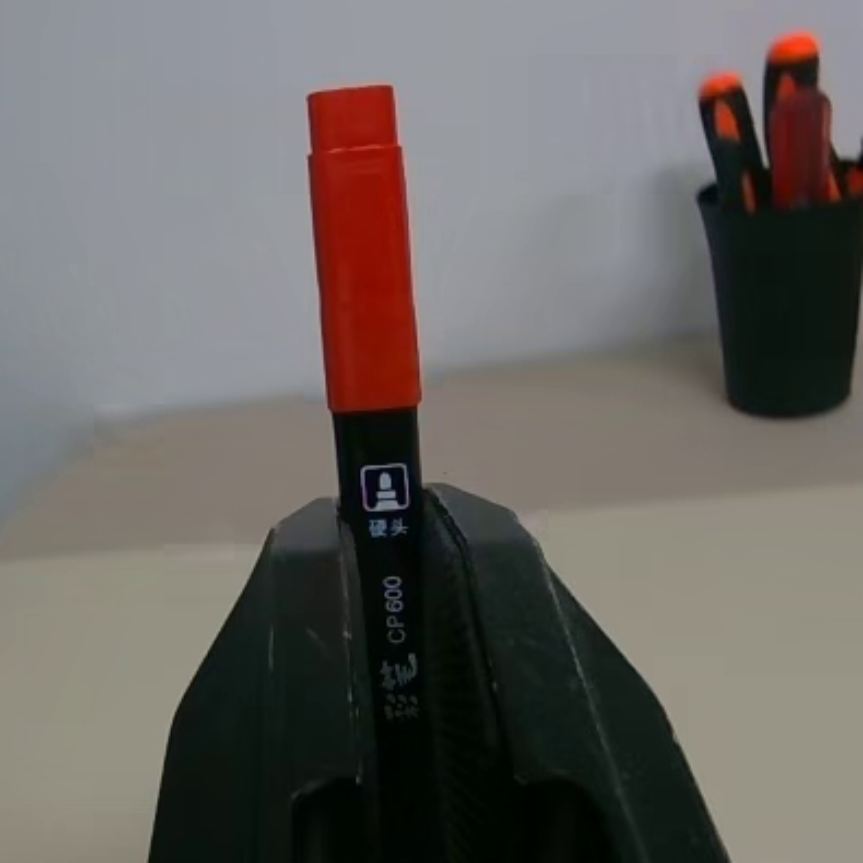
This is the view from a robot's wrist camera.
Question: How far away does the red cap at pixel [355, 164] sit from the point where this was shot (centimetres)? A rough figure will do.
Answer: 9

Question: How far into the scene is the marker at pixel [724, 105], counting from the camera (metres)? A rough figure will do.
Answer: 0.45

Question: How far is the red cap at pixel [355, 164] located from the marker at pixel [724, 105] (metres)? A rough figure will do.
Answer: 0.44

